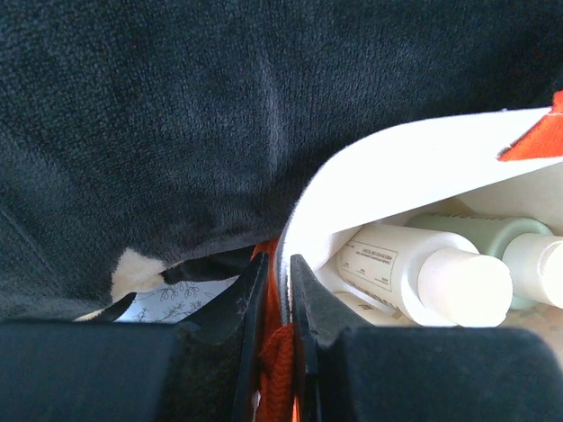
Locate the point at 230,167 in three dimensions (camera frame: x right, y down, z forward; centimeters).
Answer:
(-1.8, -1.6, 12.8)

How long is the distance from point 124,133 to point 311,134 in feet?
0.210

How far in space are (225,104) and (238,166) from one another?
0.081 feet

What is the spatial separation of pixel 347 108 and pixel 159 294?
0.805 feet

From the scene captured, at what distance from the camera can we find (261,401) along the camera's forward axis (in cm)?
9.0

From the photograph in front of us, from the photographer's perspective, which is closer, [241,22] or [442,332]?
[442,332]

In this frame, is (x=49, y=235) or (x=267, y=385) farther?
(x=49, y=235)

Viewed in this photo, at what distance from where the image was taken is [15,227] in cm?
11.0

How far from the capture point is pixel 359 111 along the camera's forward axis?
0.131 metres

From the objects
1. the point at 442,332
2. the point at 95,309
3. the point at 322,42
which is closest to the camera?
the point at 442,332

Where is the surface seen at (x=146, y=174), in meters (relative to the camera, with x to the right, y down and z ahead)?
(-0.045, -0.012, 0.116)

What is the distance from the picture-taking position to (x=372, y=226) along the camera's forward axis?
0.314 metres

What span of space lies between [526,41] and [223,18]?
12.9 centimetres

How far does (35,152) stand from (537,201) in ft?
1.012

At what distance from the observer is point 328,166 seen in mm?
120

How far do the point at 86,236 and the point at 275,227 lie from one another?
0.086 meters

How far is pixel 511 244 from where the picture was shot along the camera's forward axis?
0.810ft

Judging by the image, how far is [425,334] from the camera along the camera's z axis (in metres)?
0.033

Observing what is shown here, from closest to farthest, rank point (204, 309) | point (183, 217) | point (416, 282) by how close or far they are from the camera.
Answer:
point (204, 309) < point (183, 217) < point (416, 282)

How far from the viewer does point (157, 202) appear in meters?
0.126

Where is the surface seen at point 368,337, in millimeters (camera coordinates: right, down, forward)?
(8, 12, 32)

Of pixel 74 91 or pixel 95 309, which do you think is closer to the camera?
pixel 74 91

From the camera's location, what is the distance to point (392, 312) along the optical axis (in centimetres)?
27.9
